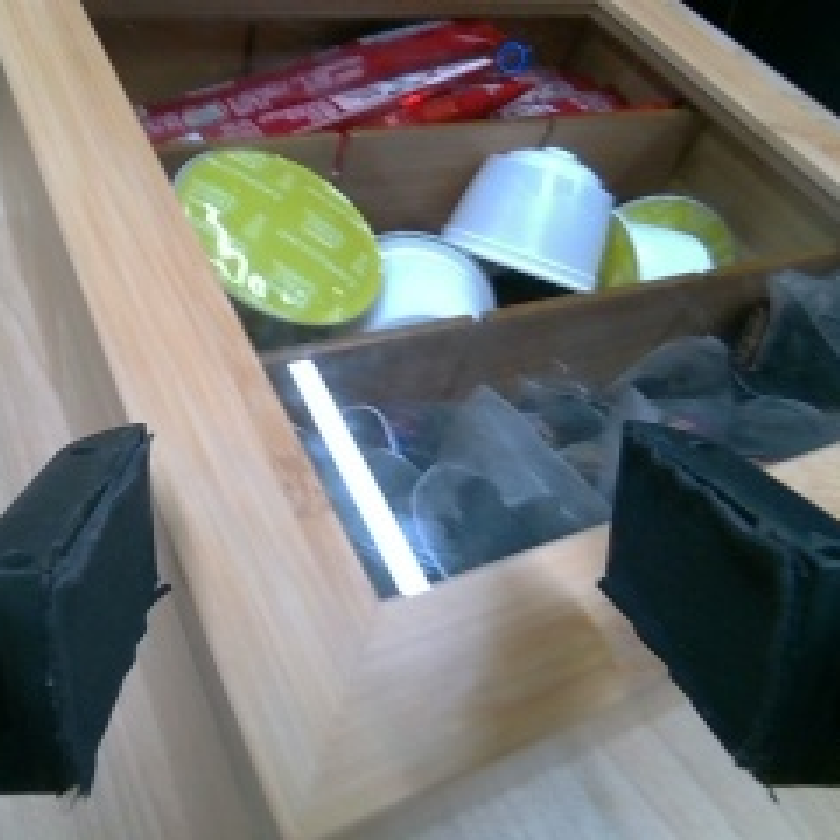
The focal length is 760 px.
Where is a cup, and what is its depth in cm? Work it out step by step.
Location: (533, 215)
Opposite edges: (470, 185), (602, 232)
Span in pixels = sqrt((602 - 470)^2 + (232 - 185)^2) = 140 px
Physical span ≈ 3.8 cm
Distance from the camera = focal length * physical span / span in pixels = 760 * 3.8 / 140 = 20.6 cm
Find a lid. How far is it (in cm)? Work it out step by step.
Location: (278, 225)
Opposite edges: (200, 158), (358, 316)
Span in pixels = sqrt((358 - 200)^2 + (316 - 158)^2) = 223 px
Physical span ≈ 5.3 cm
Distance from the camera = focal length * physical span / span in pixels = 760 * 5.3 / 223 = 18.1 cm
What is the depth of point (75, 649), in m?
0.067
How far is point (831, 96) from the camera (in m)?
1.371
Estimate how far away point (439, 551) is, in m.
0.134
